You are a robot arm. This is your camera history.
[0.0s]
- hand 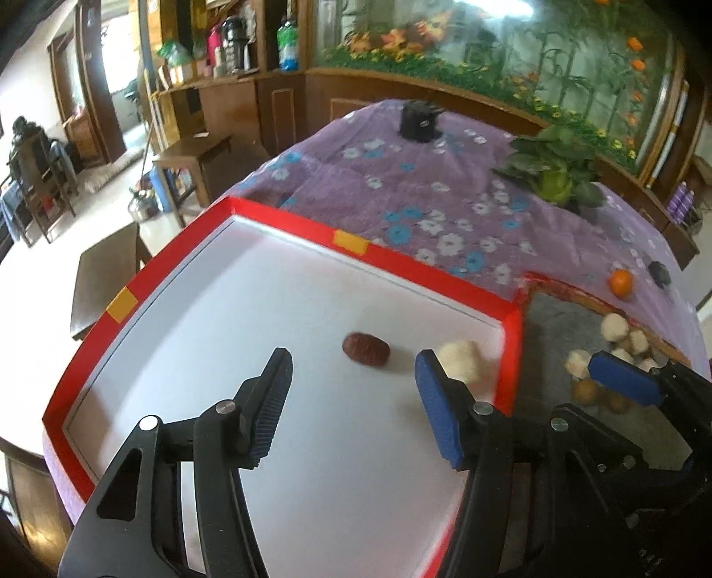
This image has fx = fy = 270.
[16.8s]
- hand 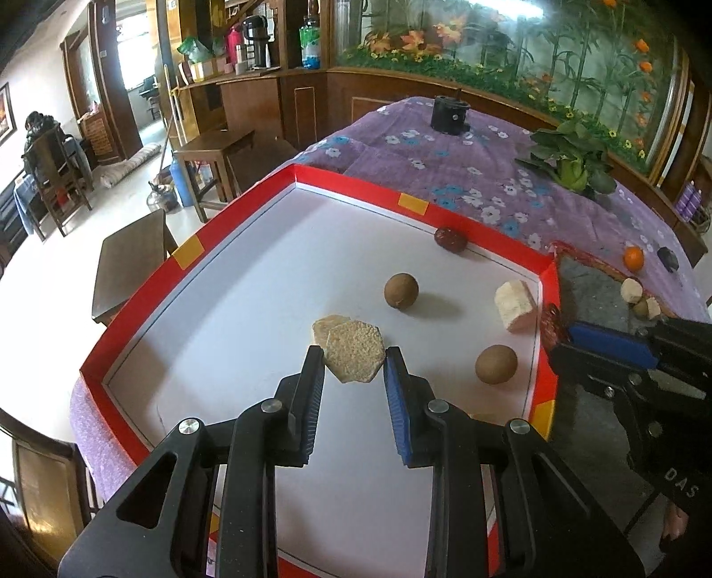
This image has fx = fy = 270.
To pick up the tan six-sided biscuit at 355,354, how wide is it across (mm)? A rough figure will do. 25mm or so.
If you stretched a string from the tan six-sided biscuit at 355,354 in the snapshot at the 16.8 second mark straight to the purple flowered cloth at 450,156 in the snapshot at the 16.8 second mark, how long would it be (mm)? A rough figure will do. Around 345mm.
